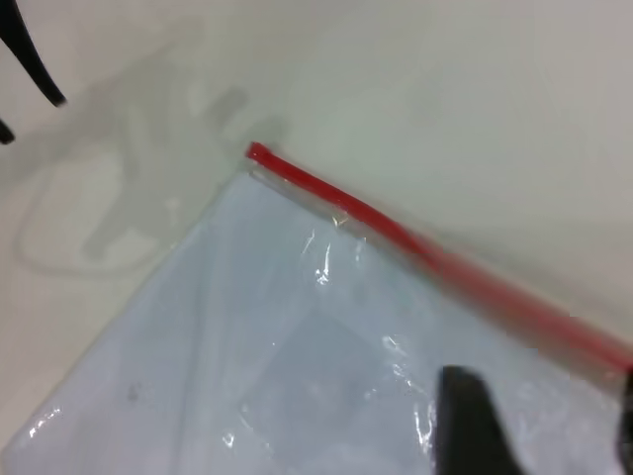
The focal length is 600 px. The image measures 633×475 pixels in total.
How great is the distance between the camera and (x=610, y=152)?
0.875 feet

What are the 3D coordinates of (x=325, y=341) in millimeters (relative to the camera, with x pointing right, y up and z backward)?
(7, -48, -287)

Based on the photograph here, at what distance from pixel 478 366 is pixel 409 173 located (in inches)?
4.30

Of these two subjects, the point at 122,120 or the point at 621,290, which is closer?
the point at 621,290

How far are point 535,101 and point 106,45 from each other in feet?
1.281

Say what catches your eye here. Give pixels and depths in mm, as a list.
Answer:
- bag [248, 345]: 307 mm

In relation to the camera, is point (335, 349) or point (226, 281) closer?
point (335, 349)

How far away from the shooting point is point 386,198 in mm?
311

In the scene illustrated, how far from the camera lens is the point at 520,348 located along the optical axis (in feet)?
0.799

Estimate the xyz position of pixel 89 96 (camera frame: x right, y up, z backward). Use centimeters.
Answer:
(-18.5, 12.2, -50.7)

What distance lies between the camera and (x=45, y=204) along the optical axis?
0.461 meters

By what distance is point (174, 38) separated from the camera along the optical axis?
490 mm

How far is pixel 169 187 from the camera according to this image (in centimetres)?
40.1

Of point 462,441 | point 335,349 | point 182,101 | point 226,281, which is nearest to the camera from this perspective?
point 462,441

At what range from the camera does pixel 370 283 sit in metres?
0.291

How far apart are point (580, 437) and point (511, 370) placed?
0.034 metres

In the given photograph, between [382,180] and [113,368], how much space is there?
18.5 centimetres

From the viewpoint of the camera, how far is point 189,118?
0.428 m
